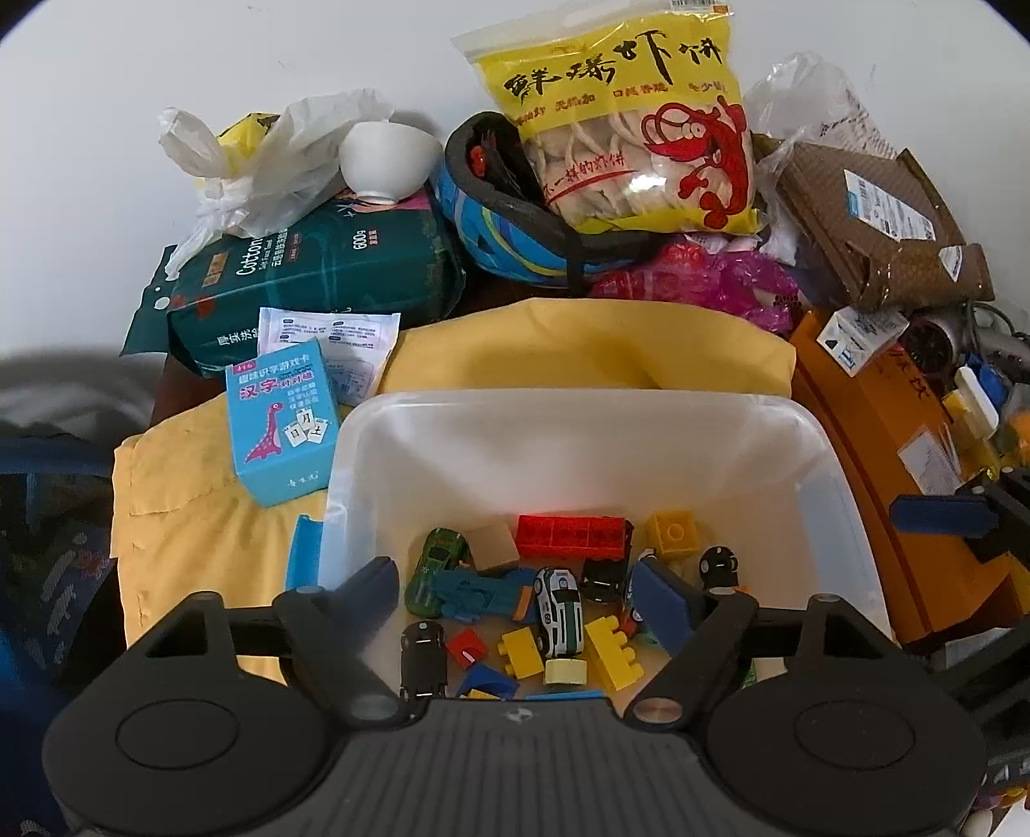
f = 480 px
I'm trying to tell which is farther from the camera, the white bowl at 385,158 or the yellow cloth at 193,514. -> white bowl
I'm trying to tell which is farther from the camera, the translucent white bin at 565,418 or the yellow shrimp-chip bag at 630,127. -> yellow shrimp-chip bag
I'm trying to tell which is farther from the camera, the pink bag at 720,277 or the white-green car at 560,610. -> pink bag
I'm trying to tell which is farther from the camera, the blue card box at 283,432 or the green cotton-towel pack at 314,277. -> green cotton-towel pack
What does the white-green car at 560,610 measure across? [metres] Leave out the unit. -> 0.028
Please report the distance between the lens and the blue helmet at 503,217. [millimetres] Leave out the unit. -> 362
